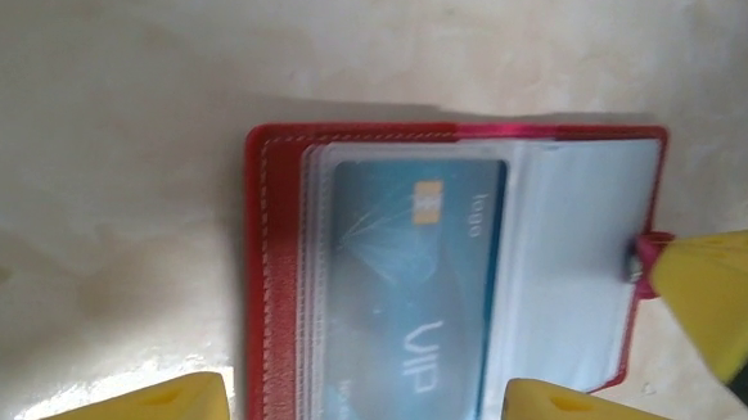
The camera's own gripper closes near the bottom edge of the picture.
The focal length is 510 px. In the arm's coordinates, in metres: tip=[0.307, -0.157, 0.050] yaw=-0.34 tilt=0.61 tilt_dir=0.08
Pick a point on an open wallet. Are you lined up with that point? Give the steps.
Open wallet: pixel (557, 276)
Where the gripper would land, going straight down: (296, 338)
Gap right in the picture: about 0.091 m
Gap up in the picture: about -0.002 m
Picture right, in the arm's axes = (cos(yaw), sin(yaw)) = (cos(-0.34), sin(-0.34)) = (0.943, -0.333)
Picture up, in the arm's axes = (-sin(yaw), cos(yaw)) = (0.333, 0.943)
Move = gap right * picture right + gap up * picture up = 0.091 * (0.943, -0.333) + (-0.002) * (0.333, 0.943) = (0.085, -0.032) m
New position = tip + move = (0.307, -0.157) + (0.085, -0.032) = (0.392, -0.189) m
Length of the move = sqrt(0.085^2 + (-0.032)^2) = 0.091 m
Lined up (within 0.02 m)? 0.091 >= 0.02, so no
